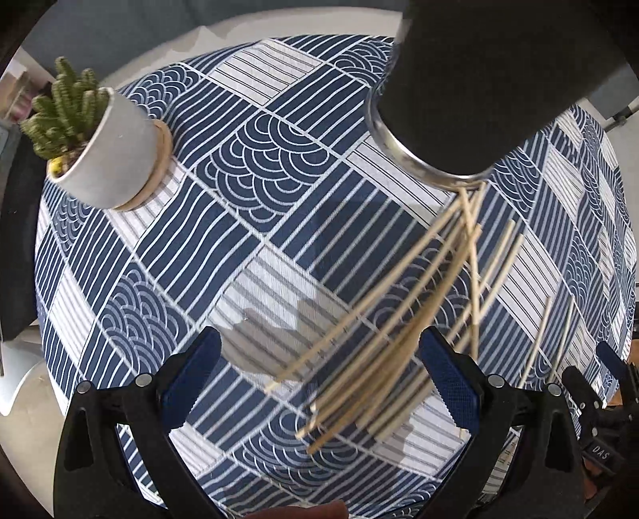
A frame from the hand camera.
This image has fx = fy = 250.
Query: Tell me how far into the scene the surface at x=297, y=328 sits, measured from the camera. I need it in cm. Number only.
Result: 14.2
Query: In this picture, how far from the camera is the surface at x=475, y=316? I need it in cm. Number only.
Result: 14.4
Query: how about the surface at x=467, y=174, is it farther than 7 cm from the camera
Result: yep
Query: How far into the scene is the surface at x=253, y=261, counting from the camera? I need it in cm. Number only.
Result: 14.5
